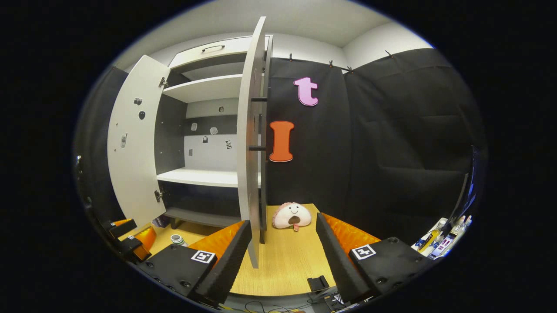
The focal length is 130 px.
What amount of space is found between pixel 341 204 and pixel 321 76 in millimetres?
1170

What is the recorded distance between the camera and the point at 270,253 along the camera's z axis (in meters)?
0.430

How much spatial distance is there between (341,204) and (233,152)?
897 mm

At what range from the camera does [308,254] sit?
40.5cm

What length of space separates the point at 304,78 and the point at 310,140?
553 mm

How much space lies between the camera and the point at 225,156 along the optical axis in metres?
0.715

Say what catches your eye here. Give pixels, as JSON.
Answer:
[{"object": "bottle", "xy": [177, 239]}]

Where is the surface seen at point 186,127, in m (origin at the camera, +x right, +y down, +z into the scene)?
(-0.594, -0.287, 0.637)

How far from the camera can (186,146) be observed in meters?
0.668

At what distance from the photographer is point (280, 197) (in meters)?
0.888

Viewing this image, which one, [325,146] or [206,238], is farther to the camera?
[325,146]

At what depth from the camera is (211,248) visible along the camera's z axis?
0.074 m

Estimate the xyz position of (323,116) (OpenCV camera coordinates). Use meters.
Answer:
(0.300, -0.387, 0.795)

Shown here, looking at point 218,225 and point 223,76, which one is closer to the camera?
point 223,76

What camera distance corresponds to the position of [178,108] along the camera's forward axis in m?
0.514

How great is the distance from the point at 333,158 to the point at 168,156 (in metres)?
1.052

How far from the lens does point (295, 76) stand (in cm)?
72.7

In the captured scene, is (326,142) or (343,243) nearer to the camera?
(343,243)
